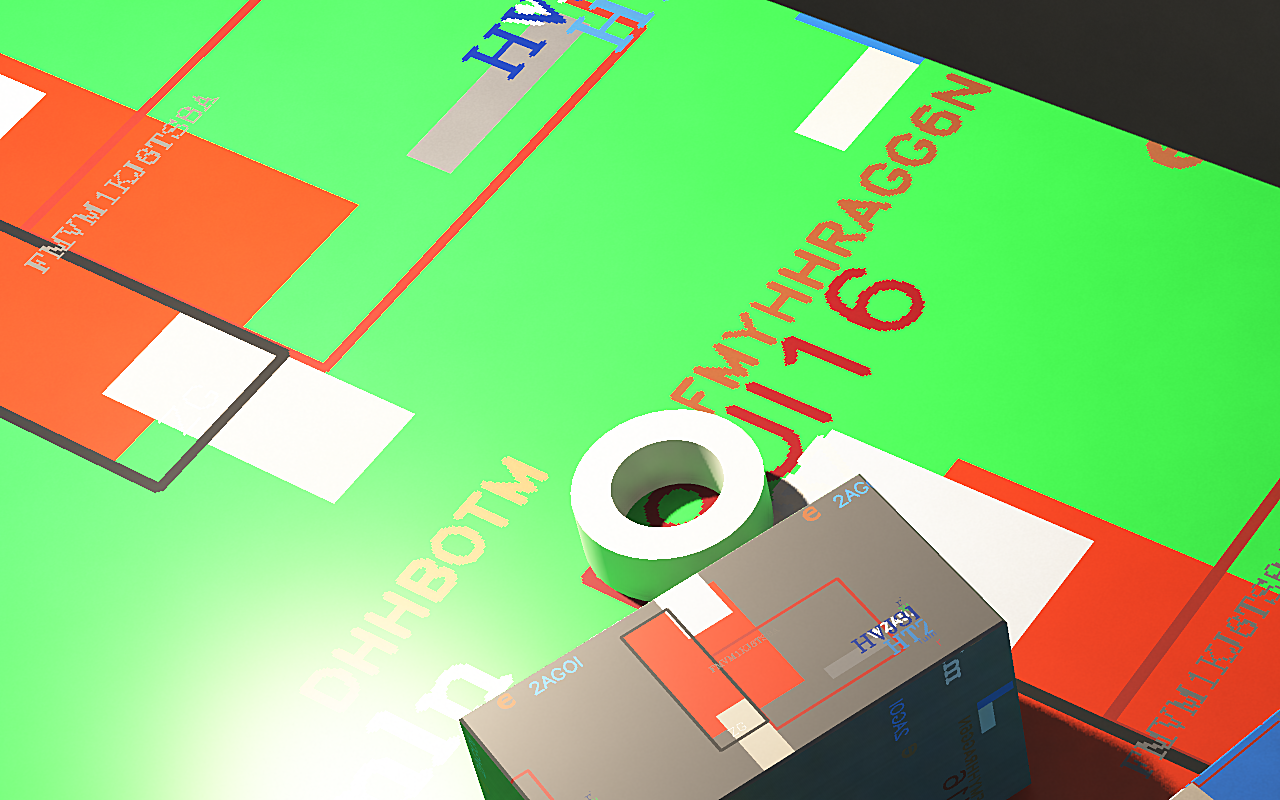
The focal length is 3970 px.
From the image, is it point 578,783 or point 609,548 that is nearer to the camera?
point 578,783

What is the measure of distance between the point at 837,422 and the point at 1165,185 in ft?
0.420

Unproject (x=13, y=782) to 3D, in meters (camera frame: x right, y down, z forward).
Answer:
(-0.173, 0.105, 1.094)

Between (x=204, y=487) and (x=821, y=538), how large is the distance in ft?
0.735

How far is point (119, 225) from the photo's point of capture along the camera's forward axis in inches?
48.64

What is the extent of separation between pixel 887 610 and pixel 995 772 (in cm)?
6.0

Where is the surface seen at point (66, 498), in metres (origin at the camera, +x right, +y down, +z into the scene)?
(-0.168, 0.029, 1.162)

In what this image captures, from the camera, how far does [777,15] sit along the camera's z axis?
1.250 m

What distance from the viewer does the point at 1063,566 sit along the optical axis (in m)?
1.084

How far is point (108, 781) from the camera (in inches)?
42.86

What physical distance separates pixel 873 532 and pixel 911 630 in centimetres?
3.4

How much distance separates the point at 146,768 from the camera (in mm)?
1090

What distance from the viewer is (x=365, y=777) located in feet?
3.528

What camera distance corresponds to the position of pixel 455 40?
49.88 inches

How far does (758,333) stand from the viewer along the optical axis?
1161 millimetres

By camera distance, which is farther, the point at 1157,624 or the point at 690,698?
the point at 1157,624

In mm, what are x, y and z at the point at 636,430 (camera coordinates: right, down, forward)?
(-1, 9, 1117)

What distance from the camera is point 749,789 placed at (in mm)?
968

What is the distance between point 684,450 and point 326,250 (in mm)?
158

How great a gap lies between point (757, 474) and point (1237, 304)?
152 mm
